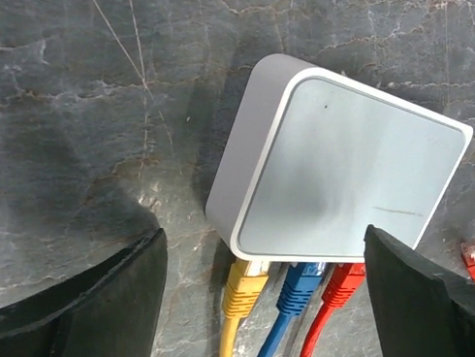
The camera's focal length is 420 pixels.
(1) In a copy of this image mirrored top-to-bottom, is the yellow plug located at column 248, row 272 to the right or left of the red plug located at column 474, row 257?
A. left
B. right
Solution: A. left
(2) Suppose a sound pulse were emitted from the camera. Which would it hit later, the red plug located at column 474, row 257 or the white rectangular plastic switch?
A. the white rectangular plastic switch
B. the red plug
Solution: B. the red plug
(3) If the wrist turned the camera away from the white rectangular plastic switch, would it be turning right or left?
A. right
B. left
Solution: B. left
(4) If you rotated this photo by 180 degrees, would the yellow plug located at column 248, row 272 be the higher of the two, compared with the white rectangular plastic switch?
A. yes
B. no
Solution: A. yes
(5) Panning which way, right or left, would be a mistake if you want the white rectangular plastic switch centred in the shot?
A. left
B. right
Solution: A. left
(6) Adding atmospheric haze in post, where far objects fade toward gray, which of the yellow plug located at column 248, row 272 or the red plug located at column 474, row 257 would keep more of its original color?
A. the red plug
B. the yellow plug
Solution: B. the yellow plug
